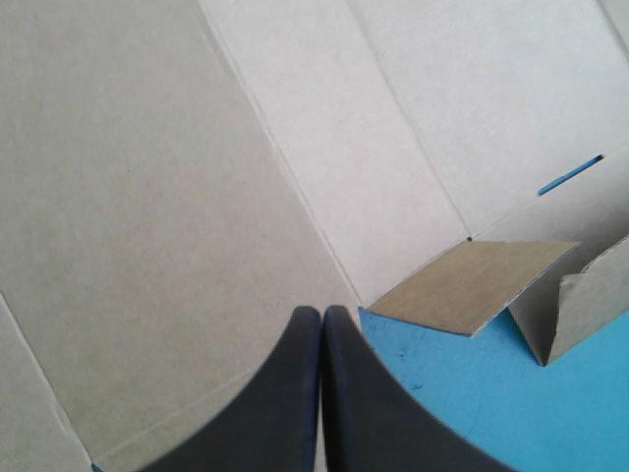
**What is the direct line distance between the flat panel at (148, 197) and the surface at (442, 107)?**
roughly 20.9 centimeters

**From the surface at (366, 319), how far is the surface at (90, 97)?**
roughly 22.4 centimeters

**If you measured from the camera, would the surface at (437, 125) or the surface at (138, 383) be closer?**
the surface at (138, 383)

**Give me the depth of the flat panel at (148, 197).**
roughly 30.4 centimeters

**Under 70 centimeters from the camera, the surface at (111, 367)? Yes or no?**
yes

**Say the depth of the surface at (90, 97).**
roughly 30.3 centimeters

